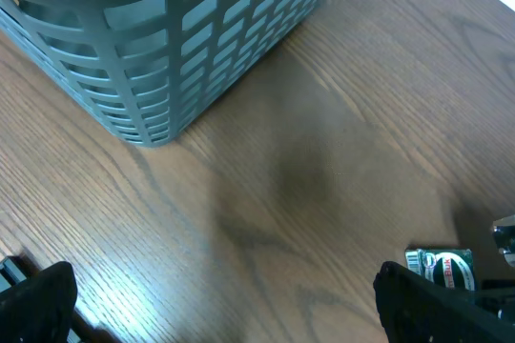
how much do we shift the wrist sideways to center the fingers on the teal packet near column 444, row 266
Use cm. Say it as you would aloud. Right by twenty-four centimetres
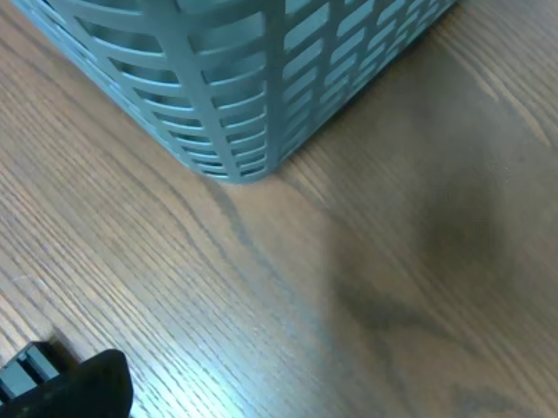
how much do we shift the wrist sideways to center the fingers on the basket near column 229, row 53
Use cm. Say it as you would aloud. Left by four centimetres
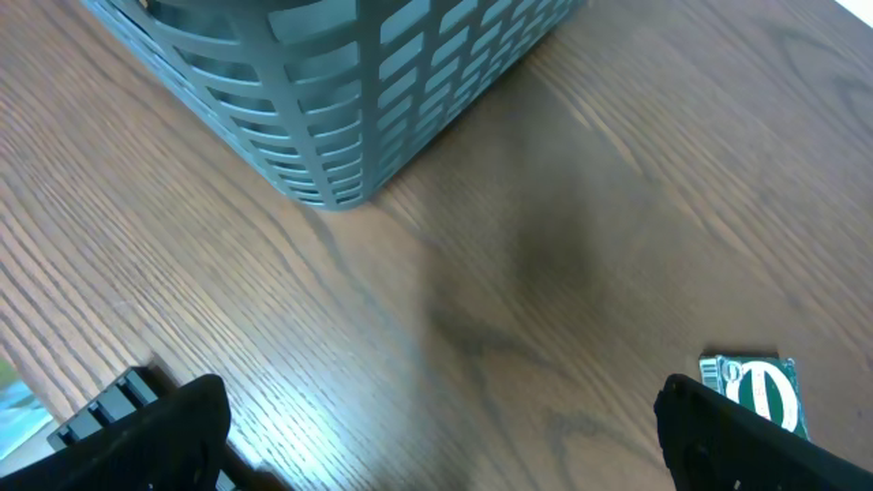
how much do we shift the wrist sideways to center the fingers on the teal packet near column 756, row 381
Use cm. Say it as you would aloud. Right by twenty-four centimetres
